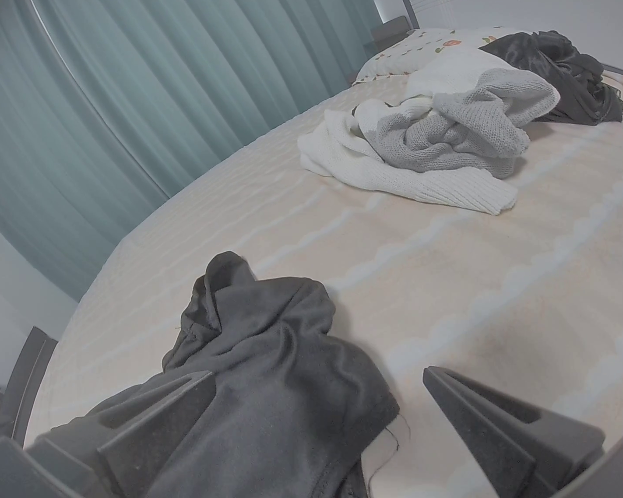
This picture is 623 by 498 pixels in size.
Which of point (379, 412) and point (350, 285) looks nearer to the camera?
point (379, 412)

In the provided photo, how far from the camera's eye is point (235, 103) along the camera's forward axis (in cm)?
114.9

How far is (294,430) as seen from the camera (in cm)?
10.7

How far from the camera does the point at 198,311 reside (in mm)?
209

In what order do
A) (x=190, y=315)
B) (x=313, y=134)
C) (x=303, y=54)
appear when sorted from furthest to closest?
1. (x=303, y=54)
2. (x=313, y=134)
3. (x=190, y=315)

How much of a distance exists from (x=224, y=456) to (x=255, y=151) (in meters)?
0.846

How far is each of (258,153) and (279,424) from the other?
742 mm

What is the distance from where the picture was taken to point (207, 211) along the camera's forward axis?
51.6 centimetres

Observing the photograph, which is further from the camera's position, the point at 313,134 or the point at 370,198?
the point at 313,134

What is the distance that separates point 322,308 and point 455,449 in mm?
115

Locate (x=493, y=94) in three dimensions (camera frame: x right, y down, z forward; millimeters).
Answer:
(165, -143, 149)

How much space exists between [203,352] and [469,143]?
30.5cm

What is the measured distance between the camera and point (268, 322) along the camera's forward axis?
159 mm

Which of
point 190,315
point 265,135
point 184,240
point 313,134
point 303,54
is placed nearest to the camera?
point 190,315

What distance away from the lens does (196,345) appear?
0.606ft

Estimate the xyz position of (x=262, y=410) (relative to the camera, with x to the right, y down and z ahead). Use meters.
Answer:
(-0.031, 0.103, 0.123)

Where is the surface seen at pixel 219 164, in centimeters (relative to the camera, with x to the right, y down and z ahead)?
(-43.3, -40.0, 99.9)

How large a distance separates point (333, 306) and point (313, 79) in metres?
1.466

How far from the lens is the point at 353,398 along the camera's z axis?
0.103m

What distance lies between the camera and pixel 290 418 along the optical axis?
0.368 feet

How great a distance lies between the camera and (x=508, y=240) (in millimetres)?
133

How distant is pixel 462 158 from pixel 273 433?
0.869 ft

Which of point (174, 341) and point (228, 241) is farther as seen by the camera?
point (228, 241)
